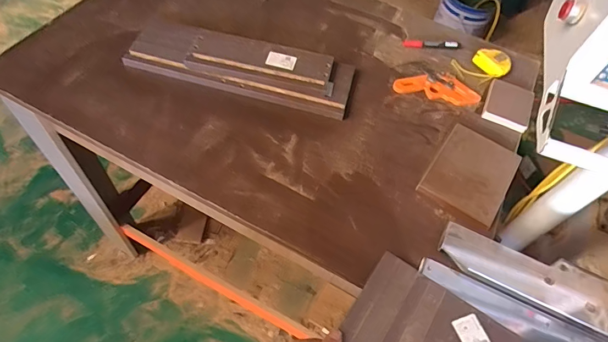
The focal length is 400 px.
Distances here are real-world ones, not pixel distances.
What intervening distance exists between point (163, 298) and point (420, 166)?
3.491ft

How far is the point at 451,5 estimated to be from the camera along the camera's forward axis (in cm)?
216.2

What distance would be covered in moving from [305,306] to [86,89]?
3.313 feet

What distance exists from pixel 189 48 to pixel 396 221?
22.05 inches

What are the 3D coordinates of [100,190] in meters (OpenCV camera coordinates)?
(-0.637, 0.061, 1.255)

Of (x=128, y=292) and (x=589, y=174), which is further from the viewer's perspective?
(x=128, y=292)

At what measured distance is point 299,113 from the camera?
0.825 m

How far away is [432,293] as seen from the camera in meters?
0.605

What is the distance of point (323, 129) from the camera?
2.654 ft

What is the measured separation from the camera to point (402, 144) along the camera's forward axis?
31.41 inches

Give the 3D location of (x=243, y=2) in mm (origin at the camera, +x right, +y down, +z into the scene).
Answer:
(-151, -422, 1001)

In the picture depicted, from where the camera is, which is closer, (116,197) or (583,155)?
(583,155)

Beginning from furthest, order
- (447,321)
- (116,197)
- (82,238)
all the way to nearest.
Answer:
(82,238) > (116,197) > (447,321)

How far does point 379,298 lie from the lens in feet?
1.948

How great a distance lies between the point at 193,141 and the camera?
758mm

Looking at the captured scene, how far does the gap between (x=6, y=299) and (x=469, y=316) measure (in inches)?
58.36

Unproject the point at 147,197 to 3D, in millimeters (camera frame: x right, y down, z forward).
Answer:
(-609, 104, 1557)

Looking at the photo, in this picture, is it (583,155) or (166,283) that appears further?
(166,283)

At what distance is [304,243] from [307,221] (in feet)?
0.132

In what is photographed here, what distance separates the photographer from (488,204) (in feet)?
2.357

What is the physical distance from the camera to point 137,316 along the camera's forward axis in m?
1.326

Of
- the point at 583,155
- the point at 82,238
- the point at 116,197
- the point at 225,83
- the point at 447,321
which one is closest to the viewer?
the point at 447,321

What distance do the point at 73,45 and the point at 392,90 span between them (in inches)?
28.42
